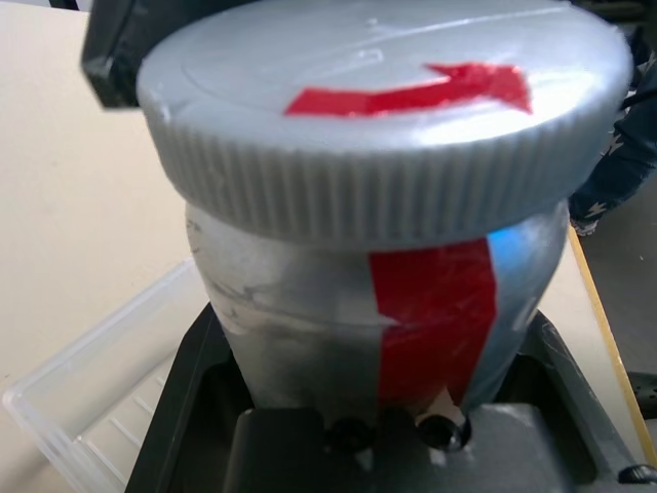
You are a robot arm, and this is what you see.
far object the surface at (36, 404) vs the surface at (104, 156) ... The surface at (104, 156).
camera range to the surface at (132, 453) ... 182 millimeters.
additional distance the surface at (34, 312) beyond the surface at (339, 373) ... 171 millimeters.
